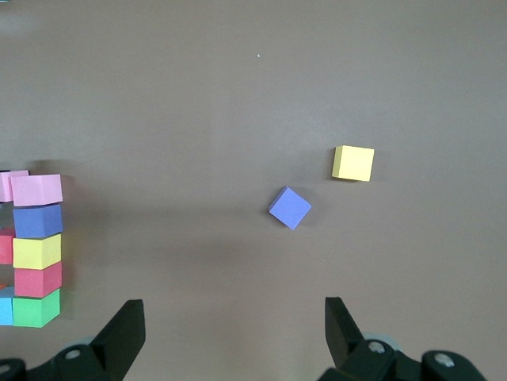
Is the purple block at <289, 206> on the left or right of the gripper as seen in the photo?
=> Right
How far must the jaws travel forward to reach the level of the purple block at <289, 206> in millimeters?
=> Approx. 431 millimetres
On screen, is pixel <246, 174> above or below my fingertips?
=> Above
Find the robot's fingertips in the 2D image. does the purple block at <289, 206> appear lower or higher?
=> Higher
